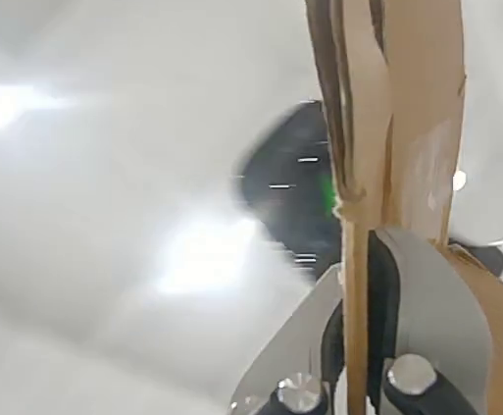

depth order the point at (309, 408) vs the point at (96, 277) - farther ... The point at (96, 277)
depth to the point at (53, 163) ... 13 feet
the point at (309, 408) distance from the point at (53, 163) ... 14 feet
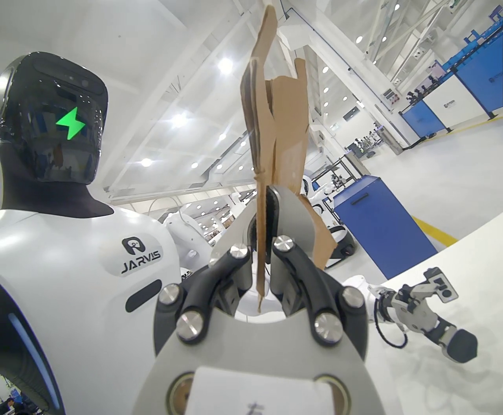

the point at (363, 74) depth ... 13 feet
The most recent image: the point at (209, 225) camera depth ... 20 feet
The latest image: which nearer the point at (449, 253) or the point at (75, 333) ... The point at (75, 333)
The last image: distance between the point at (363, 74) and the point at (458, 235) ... 12 feet
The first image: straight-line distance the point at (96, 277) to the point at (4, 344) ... 3 feet
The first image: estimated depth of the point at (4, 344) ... 14 feet
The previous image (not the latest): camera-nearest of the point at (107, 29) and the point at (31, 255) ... The point at (107, 29)
